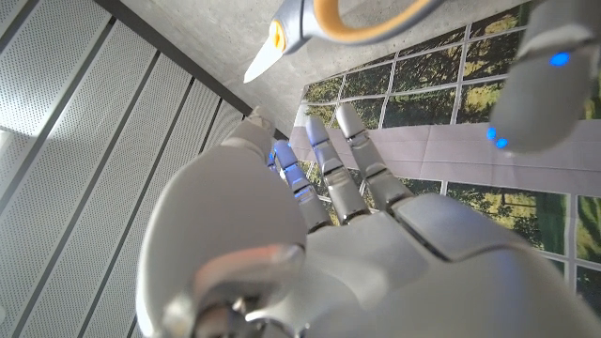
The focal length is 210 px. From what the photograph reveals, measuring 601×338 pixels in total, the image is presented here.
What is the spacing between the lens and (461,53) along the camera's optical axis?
622 mm

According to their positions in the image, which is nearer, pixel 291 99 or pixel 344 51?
pixel 344 51

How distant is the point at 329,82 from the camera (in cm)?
94.2

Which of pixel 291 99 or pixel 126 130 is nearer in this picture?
pixel 126 130

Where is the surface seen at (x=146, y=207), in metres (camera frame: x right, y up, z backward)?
(-0.786, -0.159, -1.099)

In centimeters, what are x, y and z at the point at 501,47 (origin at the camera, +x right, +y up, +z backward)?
(55.3, 31.2, -56.0)

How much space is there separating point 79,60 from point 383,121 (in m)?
1.297

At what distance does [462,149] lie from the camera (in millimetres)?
536

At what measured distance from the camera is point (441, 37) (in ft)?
2.231

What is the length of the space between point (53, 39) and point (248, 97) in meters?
0.901

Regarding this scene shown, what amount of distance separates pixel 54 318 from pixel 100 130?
75.7cm

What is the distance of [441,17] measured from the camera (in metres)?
0.677

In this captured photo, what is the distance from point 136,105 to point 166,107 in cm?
13.8

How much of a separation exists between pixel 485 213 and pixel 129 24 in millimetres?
1571

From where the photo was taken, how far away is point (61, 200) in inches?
34.58

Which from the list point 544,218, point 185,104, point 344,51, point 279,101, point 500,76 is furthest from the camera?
point 279,101

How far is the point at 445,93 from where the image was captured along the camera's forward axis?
0.613 m

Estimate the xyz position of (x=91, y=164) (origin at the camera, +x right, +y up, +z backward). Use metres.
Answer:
(-0.922, 0.039, -0.944)

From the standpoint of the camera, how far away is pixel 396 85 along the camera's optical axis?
0.724 meters

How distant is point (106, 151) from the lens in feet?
3.219

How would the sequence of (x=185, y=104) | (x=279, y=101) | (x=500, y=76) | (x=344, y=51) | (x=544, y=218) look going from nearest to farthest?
(x=544, y=218)
(x=500, y=76)
(x=344, y=51)
(x=185, y=104)
(x=279, y=101)

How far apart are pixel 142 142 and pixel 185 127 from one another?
23.5cm

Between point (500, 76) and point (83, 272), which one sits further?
point (83, 272)
